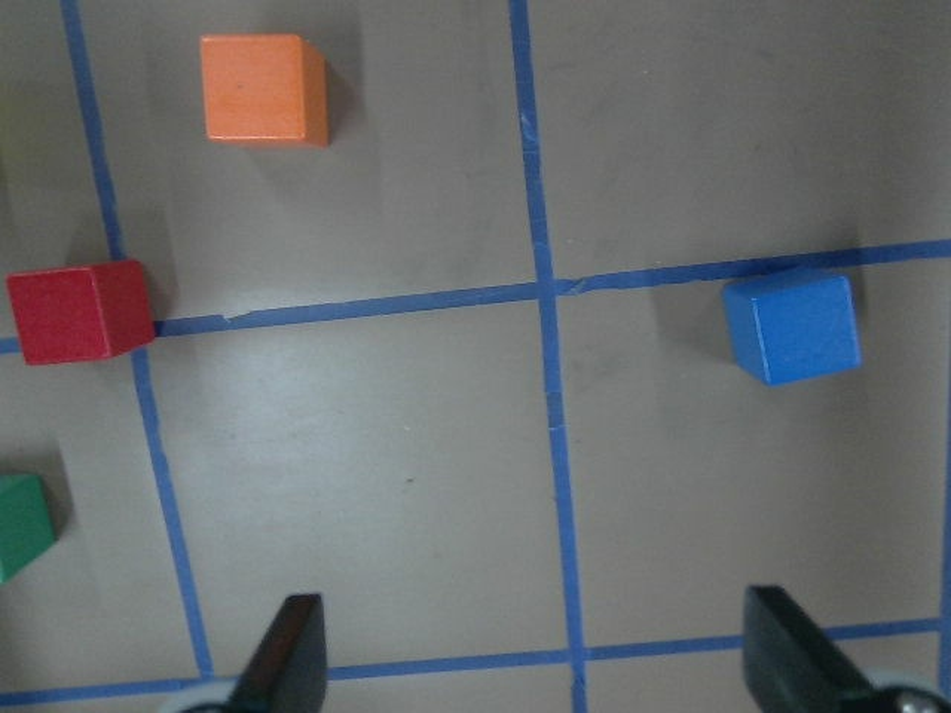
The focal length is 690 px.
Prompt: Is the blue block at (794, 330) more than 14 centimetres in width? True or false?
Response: False.

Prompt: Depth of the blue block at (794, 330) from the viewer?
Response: That's 35.1 centimetres.

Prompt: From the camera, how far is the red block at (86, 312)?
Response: Somewhere near 35.8 centimetres.

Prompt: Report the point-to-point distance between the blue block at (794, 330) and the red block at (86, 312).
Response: Estimated: 36.4 centimetres.

